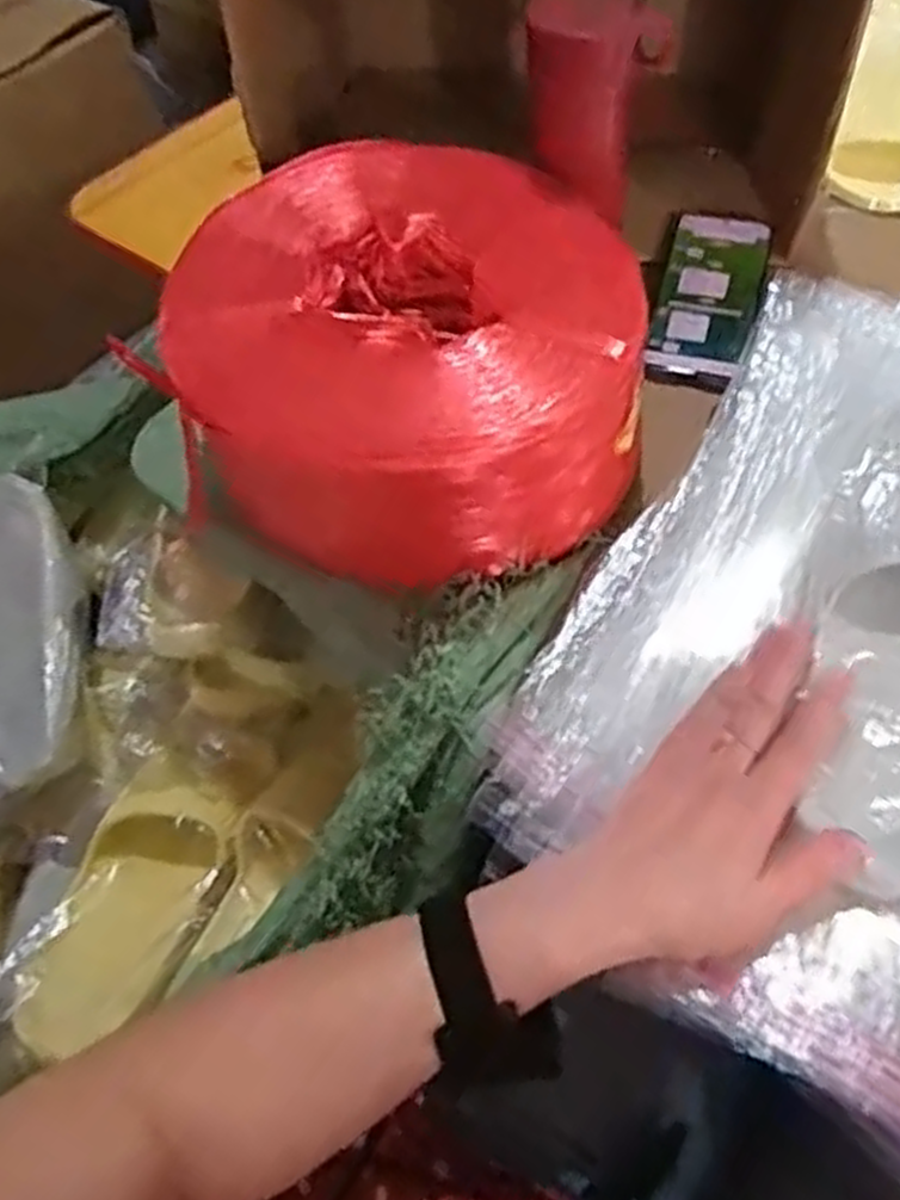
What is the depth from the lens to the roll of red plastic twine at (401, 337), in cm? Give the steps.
Edges: (160, 364), (643, 364)
Real size across the view ≈ 30.5 cm
Size in pixels = 643 − 160 = 483 px
Focal length ≈ 950 px
Depth = focal length × real size ÷ size in pixels = 950 × 30.5 ÷ 483 = 60.0 cm
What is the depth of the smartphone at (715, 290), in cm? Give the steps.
Edges: (730, 216), (701, 388)
Real size across the view ≈ 13.0 cm
Size in pixels = √((730 − 701)² + (388 − 216)²) = 174 px
Depth = focal length × real size ÷ size in pixels = 950 × 13.0 ÷ 174 = 71.0 cm
